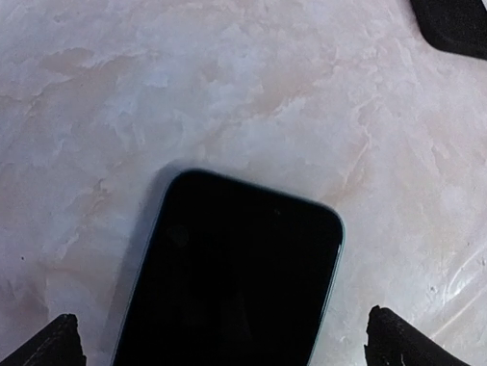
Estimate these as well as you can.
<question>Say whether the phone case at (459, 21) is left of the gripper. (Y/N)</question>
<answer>N</answer>
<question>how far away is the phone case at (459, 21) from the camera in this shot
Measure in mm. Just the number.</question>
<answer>168</answer>
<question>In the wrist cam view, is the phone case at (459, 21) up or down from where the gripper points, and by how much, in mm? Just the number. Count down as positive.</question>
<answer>-97</answer>
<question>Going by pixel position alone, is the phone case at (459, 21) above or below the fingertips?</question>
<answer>above</answer>
